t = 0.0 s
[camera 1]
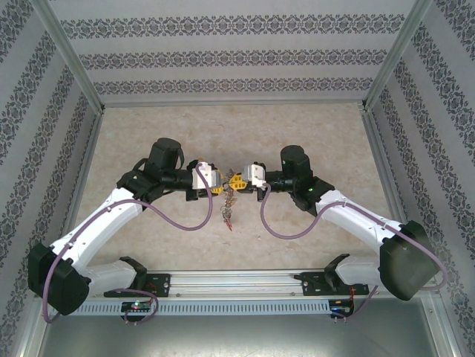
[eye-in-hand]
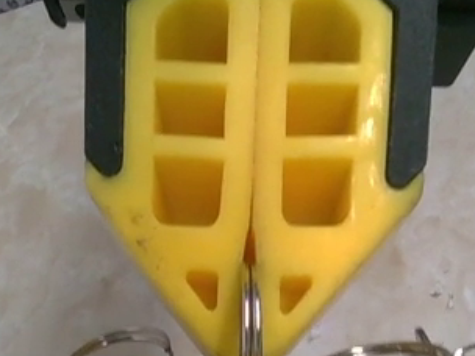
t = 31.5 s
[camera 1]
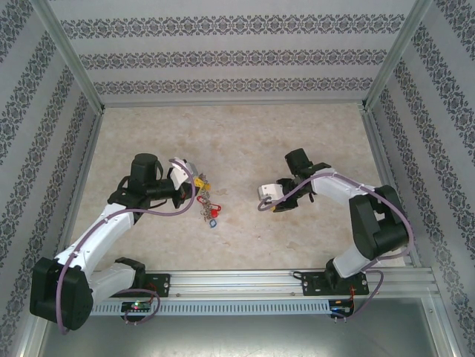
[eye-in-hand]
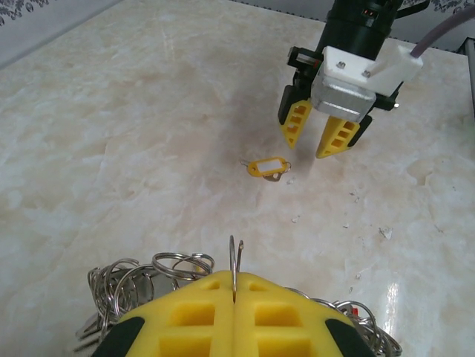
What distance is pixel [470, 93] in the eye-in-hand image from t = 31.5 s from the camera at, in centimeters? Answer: 47.1cm
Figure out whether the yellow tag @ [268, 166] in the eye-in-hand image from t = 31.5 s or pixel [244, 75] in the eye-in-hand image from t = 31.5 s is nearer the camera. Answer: The yellow tag @ [268, 166] in the eye-in-hand image from t = 31.5 s
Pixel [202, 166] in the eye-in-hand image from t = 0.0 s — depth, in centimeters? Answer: 9.3cm
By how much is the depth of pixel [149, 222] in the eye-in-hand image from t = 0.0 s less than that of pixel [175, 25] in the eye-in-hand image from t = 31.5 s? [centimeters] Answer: 48.2cm
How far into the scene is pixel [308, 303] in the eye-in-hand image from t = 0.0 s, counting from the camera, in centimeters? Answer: 9.1cm
